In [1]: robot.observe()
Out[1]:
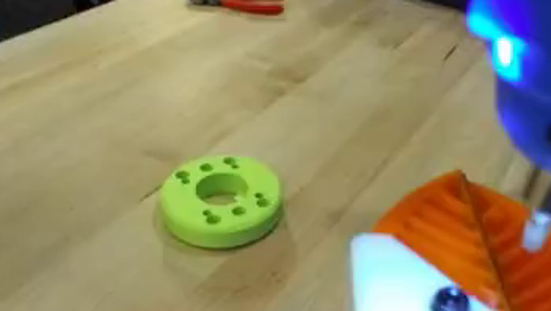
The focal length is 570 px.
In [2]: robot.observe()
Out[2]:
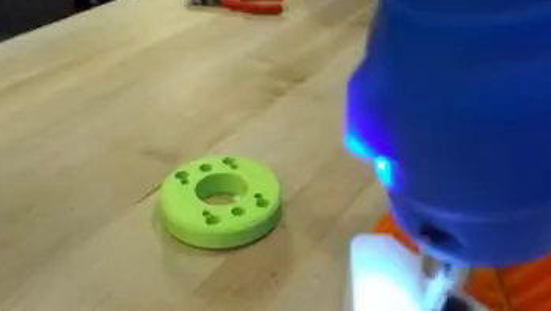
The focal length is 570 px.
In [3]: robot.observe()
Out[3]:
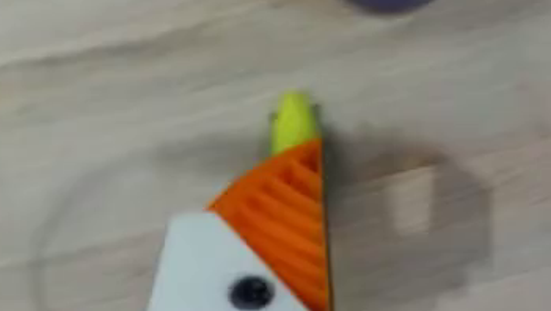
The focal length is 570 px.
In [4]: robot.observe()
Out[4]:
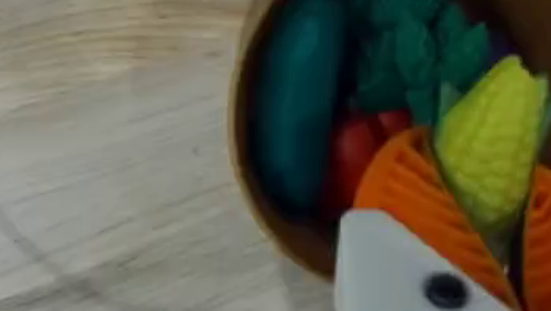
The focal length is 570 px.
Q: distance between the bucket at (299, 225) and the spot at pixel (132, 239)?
approximately 0.115 metres
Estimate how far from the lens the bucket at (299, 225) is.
approximately 0.246 metres
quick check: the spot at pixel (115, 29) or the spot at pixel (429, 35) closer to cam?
the spot at pixel (429, 35)
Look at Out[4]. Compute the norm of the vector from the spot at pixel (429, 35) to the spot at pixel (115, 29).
approximately 0.168 metres
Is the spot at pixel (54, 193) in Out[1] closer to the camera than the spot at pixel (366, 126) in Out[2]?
no
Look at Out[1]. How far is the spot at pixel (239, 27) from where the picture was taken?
approximately 0.722 metres
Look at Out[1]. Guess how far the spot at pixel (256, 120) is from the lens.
approximately 0.543 metres
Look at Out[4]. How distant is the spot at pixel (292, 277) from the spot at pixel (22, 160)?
approximately 0.157 metres
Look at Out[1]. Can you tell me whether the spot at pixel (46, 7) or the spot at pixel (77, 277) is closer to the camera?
the spot at pixel (77, 277)
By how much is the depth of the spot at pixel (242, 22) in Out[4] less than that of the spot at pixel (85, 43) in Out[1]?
0.363 metres
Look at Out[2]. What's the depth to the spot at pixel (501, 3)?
approximately 0.081 metres
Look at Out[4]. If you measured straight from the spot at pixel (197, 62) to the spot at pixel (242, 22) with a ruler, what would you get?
approximately 0.032 metres
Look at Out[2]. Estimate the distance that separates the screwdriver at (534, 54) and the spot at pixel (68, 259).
approximately 0.366 metres
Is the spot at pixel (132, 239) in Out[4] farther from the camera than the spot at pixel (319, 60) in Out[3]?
no
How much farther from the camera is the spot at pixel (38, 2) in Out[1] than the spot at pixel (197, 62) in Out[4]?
2.901 metres
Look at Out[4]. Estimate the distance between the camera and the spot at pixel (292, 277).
approximately 0.319 metres
